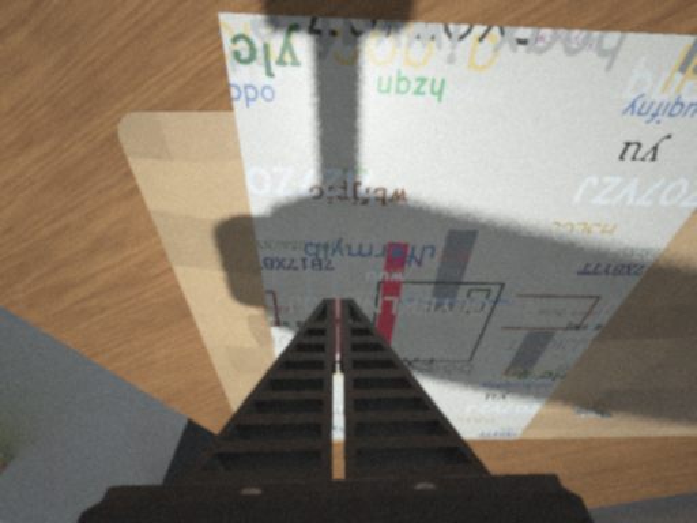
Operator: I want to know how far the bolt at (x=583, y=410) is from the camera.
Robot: 0.243 meters
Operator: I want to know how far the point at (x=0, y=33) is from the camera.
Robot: 0.101 meters
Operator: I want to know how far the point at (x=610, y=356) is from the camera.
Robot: 0.211 meters
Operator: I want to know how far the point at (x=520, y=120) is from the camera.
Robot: 0.120 meters
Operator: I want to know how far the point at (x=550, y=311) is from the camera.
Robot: 0.183 meters
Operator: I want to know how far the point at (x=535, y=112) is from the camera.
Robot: 0.118 meters
